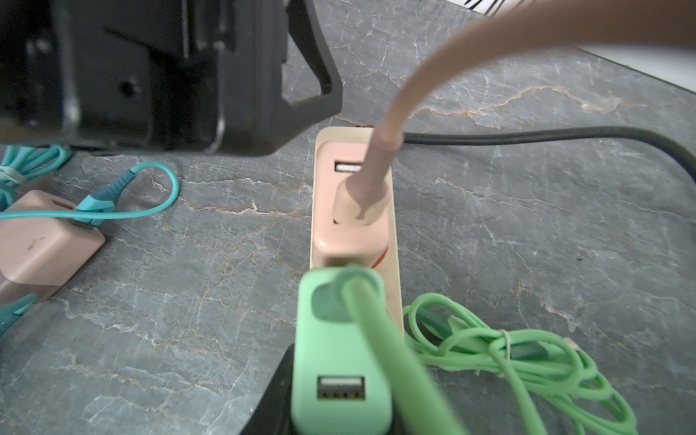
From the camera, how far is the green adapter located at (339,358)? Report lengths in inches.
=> 2.5 inches.
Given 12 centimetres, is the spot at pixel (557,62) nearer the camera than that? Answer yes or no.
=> No.
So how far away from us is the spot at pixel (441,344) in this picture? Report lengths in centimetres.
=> 12.4 centimetres.
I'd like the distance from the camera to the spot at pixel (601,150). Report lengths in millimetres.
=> 184 millimetres.
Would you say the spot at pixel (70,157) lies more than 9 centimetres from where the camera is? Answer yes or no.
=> Yes.
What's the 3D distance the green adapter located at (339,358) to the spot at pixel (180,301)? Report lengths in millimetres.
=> 125 millimetres.
